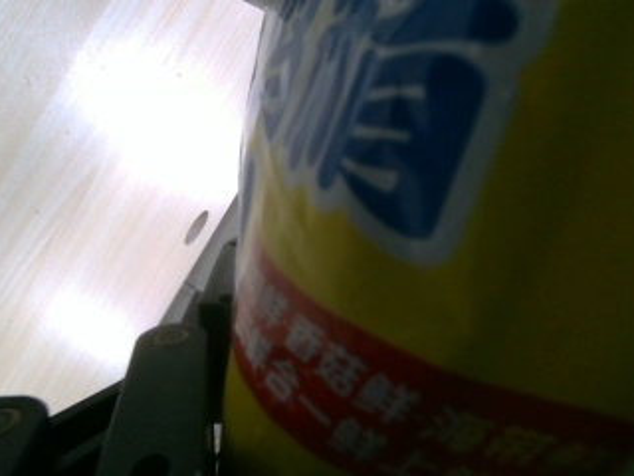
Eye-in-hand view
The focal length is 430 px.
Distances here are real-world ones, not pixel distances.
Euclidean the spot at pixel <22, 413>–the spot at pixel <191, 423> ... 1.0 inches
the spot at pixel <173, 449> depth value ... 2.3 inches
the spot at pixel <195, 379> / the spot at pixel <159, 367> distance ... 0.3 inches
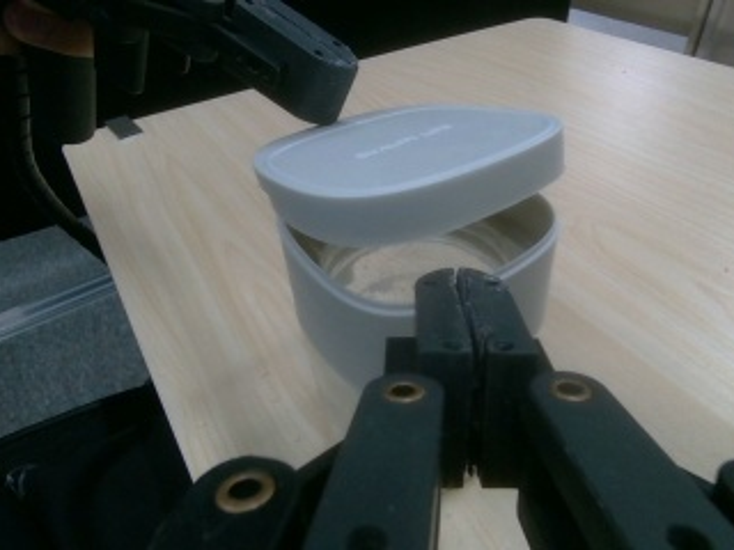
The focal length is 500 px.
Euclidean the spot at pixel <207, 461>–the spot at pixel <241, 63> ... 6.1 inches
the spot at pixel <643, 363> depth value ... 8.7 inches
the spot at pixel <475, 406> / the spot at pixel <643, 363> distance ... 7.3 inches
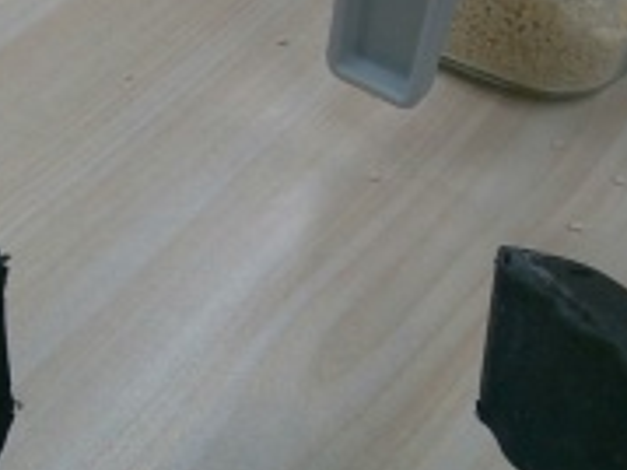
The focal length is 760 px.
Euclidean the spot at pixel <208, 117>–the spot at pixel <450, 187> ... 2.4 inches
the spot at pixel <260, 138> depth value ... 7.3 inches
the spot at pixel <260, 138> / the spot at pixel <176, 275> distance ... 1.7 inches
